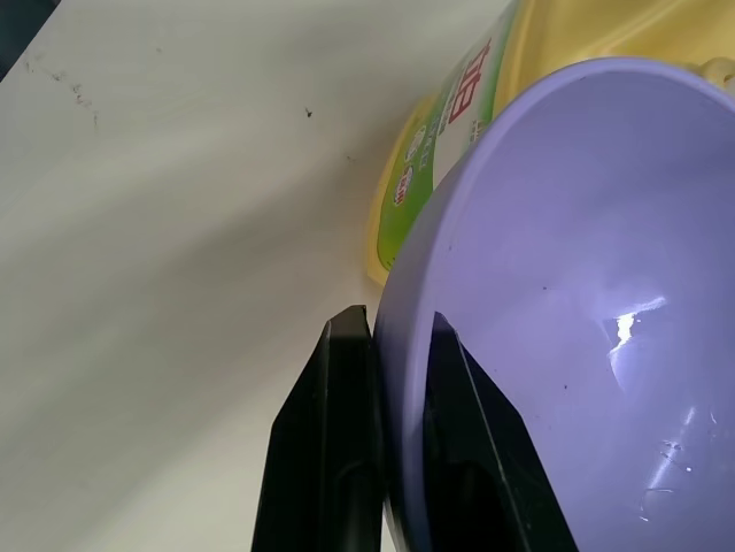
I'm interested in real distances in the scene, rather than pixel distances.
The distance separating pixel column 199, row 328 and pixel column 579, row 96 is roughly 21.4 cm.
The distance between the lens and the bowl wall at column 574, row 286 is 13.8 cm.
From the lens, pixel column 579, row 96 is about 9.0 cm away.
Going straight from the bowl wall at column 574, row 286 to pixel column 594, row 495 covers 6.3 cm.
